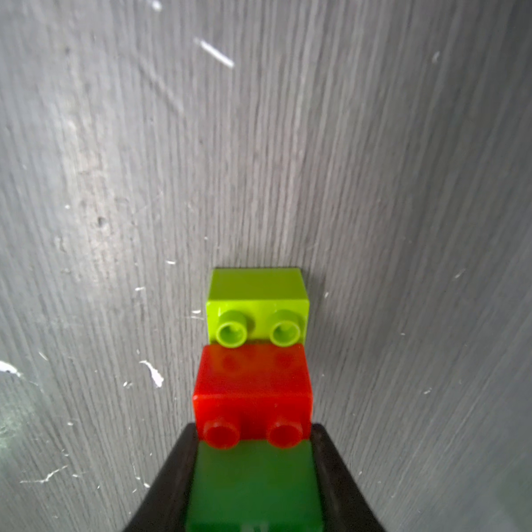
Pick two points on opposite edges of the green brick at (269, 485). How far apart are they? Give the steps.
Real size ≈ 3.0 cm
Endpoints: (191, 485), (318, 485)
Size in the image = 318 - 191 = 127 px
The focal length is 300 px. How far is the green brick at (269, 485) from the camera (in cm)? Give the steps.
Depth = focal length × real size / size in the image = 300 × 3.0 / 127 = 7.1 cm
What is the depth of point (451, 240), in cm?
10.4
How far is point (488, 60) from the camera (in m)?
0.079
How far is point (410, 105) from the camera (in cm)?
8.3
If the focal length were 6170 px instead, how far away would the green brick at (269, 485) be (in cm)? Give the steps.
Depth = focal length × real size / size in the image = 6170 × 3.0 / 127 = 145.7 cm
